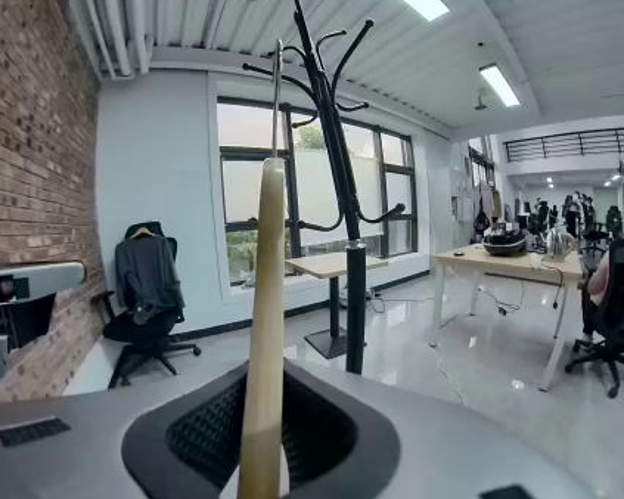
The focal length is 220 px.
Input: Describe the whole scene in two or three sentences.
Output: A wooden hanger stands upright in the foreground, with a black coat rack with curved arms just behind it. On the left, a dark garment hangs over a black office chair beside a brick wall, and large windows are in the middle behind a small table. On the right, a light wooden table holds a black object and a shiny metallic one, with more of the open workspace in the background.
Input: Estimate how far from the lens the coat rack at <335, 158> is. In m, please. Just the number.
Output: 0.54
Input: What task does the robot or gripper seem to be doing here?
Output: It seems to be hanging a wooden clothes hanger on a black coat rack, or taking it off.
Input: How far is the coat rack at <335, 158> to the point at <477, 251> in m? Just the number.
Output: 1.82
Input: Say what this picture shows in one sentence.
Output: A wooden hanger with a metal hook is held upright in front of a black coat rack in a bright, office-like room.
